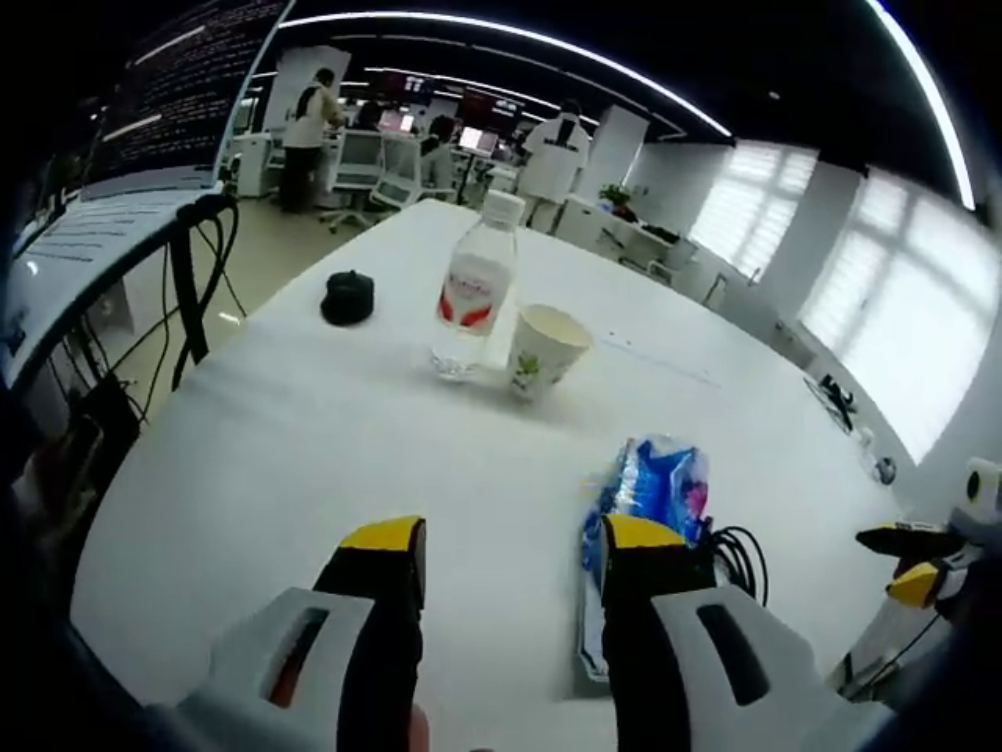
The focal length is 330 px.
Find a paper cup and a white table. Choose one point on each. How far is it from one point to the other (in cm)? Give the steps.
Paper cup: at (545, 348), depth ≈ 29.0 cm
White table: at (313, 441), depth ≈ 21.4 cm
Gap across the image ≈ 19.3 cm
Depth gap = 29.0 - 21.4 = 7.6 cm
Distance = sqrt(gap across the image^2 + depth gap^2) = sqrt(19.3^2 + 7.6^2) = 20.7 cm
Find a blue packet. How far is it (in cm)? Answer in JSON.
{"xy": [655, 486], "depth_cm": 24.3}
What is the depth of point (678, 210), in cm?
440.6
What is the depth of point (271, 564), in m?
0.14
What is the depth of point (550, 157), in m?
2.27
